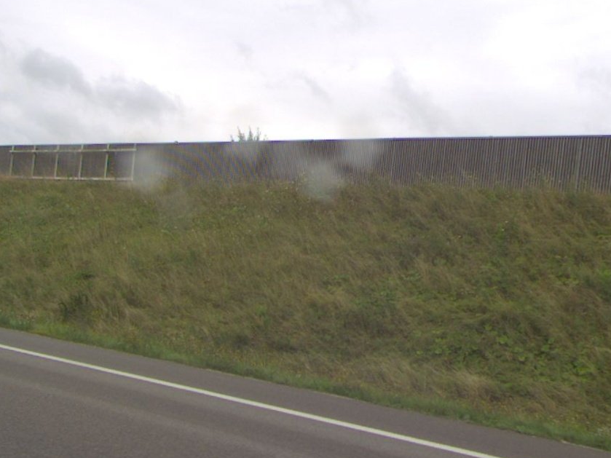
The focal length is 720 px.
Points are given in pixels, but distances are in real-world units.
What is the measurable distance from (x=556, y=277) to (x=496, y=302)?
6.14ft

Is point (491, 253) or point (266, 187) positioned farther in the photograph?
point (266, 187)

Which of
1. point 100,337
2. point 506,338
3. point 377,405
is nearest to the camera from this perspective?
point 377,405

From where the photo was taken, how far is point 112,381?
37.8 feet

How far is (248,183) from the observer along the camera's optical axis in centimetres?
3286

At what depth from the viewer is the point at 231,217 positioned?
28932mm

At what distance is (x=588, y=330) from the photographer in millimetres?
16571

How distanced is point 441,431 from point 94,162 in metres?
32.2

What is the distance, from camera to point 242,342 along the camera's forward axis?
20.5 m

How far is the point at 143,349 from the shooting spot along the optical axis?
17.9 m

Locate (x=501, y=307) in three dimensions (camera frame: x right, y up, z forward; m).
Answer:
(5.09, -1.94, 18.27)

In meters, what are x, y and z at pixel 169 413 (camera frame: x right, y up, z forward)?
(-1.72, -2.25, 9.01)

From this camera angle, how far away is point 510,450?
30.9 feet

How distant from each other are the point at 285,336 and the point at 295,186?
9.78 m

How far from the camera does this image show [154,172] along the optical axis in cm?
3660

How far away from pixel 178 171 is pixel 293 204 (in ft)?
31.0

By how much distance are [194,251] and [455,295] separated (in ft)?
33.5

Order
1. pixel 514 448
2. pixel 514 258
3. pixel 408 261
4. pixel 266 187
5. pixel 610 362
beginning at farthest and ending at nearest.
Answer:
pixel 266 187 → pixel 408 261 → pixel 514 258 → pixel 610 362 → pixel 514 448

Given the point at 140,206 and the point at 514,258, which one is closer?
the point at 514,258

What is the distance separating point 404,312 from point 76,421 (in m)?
12.8

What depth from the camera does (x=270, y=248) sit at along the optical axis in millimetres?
25576

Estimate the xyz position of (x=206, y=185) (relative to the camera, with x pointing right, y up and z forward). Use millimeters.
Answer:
(-4265, 1774, 32231)

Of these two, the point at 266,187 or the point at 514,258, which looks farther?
the point at 266,187
